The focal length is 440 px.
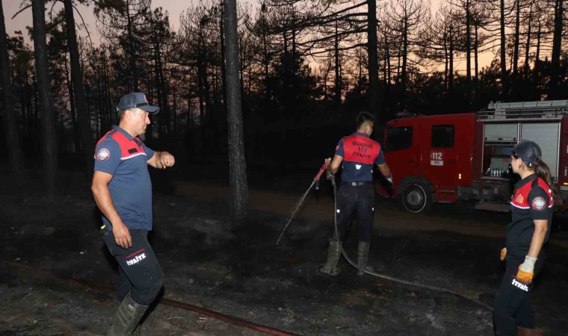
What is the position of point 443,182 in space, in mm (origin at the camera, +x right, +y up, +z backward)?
(4139, -378, -11531)

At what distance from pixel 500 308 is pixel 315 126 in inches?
1010

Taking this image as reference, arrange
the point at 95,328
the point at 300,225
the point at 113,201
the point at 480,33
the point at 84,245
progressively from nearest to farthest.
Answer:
the point at 113,201, the point at 95,328, the point at 84,245, the point at 300,225, the point at 480,33

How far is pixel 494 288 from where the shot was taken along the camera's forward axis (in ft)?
19.9

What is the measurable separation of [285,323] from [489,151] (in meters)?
8.14

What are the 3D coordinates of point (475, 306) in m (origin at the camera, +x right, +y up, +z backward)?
(2.31, -1.67, -5.37)

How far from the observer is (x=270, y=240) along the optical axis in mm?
8109

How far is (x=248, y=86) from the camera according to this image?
40438mm

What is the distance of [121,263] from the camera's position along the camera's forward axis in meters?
3.72

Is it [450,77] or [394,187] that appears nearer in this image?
[394,187]

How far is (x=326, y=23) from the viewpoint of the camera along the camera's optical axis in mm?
17141

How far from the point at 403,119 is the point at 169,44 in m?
30.2

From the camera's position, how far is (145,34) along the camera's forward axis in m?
36.2

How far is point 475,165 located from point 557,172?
174cm

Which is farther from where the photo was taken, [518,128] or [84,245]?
[518,128]

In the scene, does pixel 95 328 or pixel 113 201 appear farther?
pixel 95 328

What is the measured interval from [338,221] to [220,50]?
31.8m

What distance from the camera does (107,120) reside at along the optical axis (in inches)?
2377

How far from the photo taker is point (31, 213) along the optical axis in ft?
30.4

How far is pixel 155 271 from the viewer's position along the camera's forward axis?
12.3 feet

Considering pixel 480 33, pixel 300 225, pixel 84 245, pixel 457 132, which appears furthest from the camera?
pixel 480 33

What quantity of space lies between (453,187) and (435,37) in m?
24.3

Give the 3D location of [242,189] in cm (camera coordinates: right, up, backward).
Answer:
(-84, -43, -905)
